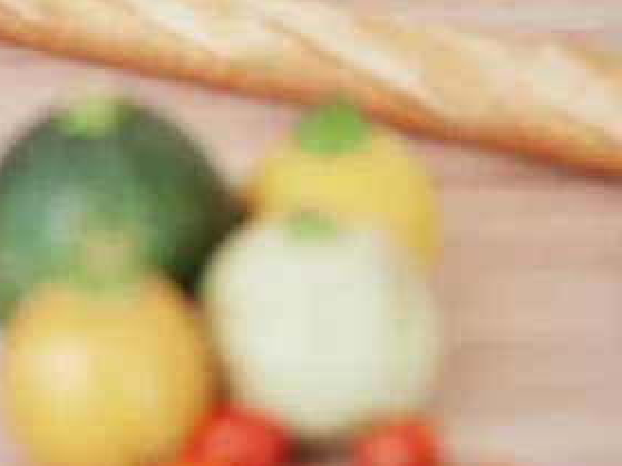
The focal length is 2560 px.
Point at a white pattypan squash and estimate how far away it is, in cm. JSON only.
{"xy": [322, 324], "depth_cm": 97.7}
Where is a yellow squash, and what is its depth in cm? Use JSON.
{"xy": [103, 377], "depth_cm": 96.8}
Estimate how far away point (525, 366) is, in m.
1.07
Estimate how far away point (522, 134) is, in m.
1.21
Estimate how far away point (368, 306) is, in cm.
98.0
